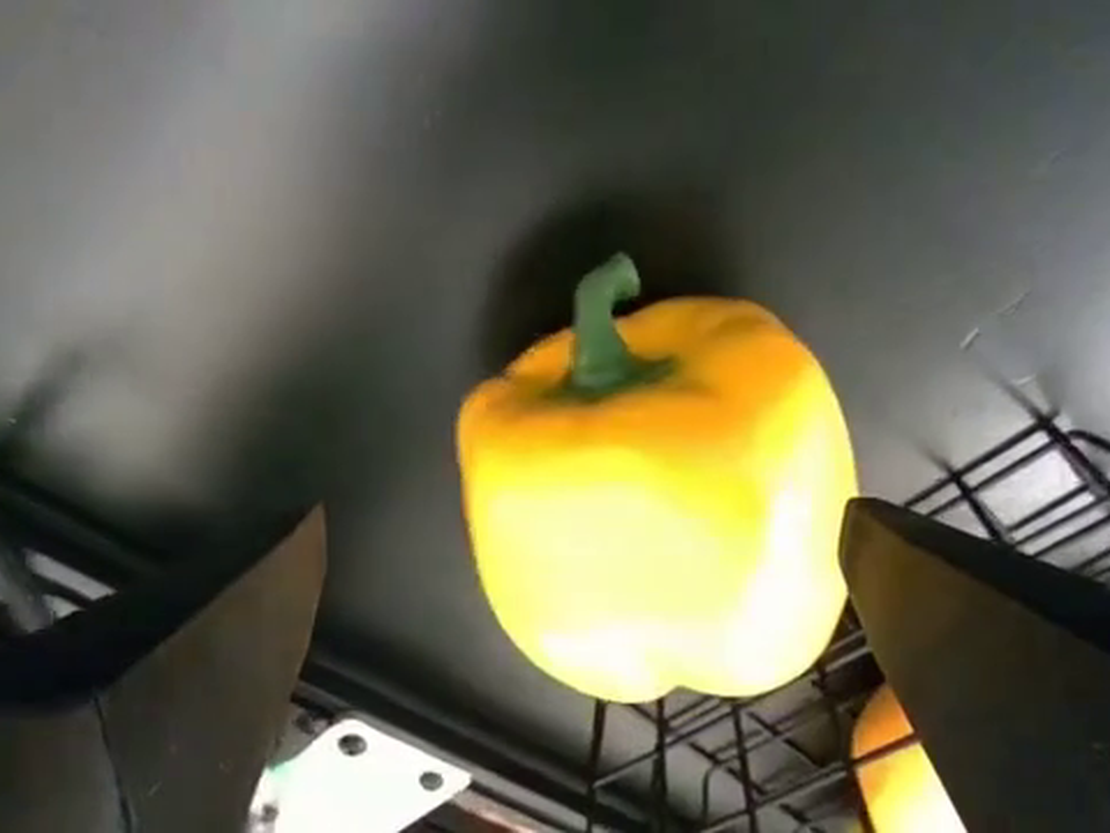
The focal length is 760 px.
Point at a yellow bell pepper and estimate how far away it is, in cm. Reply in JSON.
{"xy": [655, 452], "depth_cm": 13.0}
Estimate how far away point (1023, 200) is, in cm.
16.2
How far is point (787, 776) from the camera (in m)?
0.281
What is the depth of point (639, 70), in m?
0.148
